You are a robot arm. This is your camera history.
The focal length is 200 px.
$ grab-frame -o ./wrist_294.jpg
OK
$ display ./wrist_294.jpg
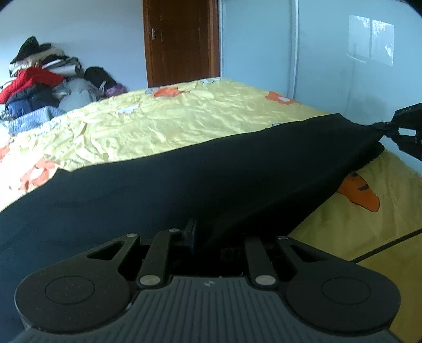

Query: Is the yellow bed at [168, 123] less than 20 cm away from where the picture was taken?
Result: No
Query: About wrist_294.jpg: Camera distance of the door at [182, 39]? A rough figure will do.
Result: 186 cm
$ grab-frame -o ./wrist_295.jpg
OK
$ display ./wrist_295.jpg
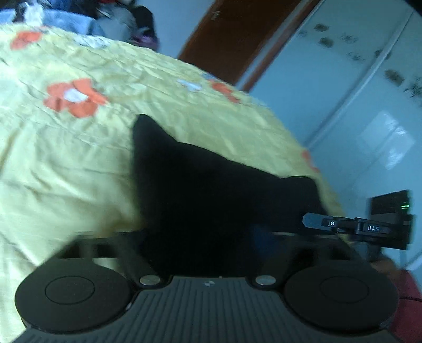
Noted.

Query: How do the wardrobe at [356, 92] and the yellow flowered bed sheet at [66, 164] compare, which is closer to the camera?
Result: The yellow flowered bed sheet
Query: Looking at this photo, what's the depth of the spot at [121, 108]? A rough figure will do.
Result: 22 cm
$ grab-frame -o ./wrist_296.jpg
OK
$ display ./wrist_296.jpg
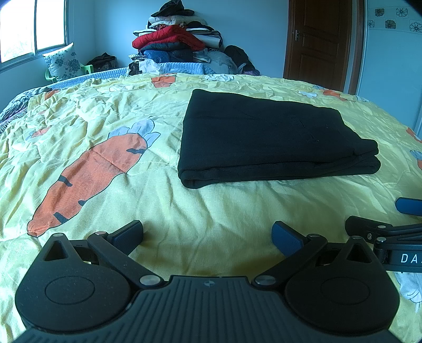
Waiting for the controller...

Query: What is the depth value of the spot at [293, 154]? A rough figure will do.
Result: 19 cm
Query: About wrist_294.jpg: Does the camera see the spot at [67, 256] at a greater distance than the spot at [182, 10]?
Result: No
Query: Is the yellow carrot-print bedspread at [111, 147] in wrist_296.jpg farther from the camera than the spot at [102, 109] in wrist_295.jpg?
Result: Yes
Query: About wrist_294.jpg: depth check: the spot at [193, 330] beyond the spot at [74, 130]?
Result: No
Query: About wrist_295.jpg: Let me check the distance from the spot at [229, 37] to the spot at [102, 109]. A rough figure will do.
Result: 225 cm
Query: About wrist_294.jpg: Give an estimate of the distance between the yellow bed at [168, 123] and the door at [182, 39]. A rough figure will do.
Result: 215 cm
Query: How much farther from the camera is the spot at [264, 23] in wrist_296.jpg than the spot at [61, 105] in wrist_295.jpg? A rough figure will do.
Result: 151 cm
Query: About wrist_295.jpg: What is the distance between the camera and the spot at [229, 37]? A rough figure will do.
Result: 182 cm
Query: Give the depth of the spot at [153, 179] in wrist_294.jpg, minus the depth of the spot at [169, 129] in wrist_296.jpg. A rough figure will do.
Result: -7 cm
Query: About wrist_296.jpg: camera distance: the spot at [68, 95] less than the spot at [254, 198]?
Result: No
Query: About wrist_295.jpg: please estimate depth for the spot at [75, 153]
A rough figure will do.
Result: 15 cm
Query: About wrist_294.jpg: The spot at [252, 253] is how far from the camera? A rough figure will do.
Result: 8 cm
